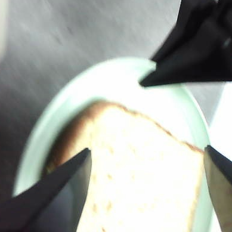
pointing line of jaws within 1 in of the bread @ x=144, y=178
no
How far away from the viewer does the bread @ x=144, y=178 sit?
7.8 in
